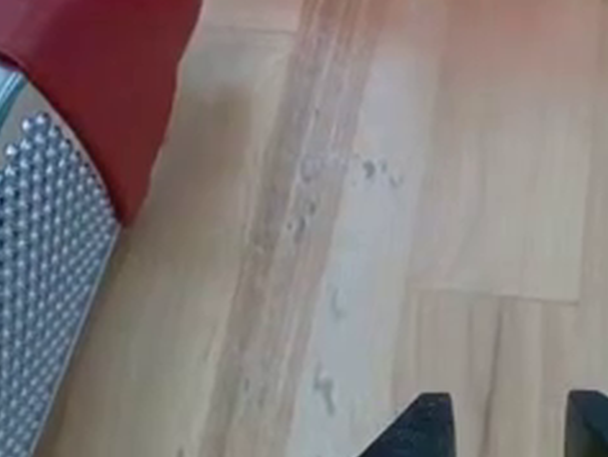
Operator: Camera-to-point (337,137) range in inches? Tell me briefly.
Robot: The z-distance from the camera to point (337,137) is 9.8 inches.
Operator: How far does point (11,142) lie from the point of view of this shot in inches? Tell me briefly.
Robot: In camera coordinates, point (11,142) has a depth of 7.0 inches.
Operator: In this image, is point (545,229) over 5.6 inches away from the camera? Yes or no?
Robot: Yes
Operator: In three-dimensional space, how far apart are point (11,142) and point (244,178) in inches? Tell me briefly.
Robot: The distance from point (11,142) to point (244,178) is 3.3 inches.
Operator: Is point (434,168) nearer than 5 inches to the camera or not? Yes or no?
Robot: No
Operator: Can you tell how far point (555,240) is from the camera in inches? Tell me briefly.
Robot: The depth of point (555,240) is 8.8 inches.
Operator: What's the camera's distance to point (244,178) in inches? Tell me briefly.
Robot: The scene depth at point (244,178) is 9.8 inches.
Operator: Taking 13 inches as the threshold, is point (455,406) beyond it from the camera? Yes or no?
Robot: No
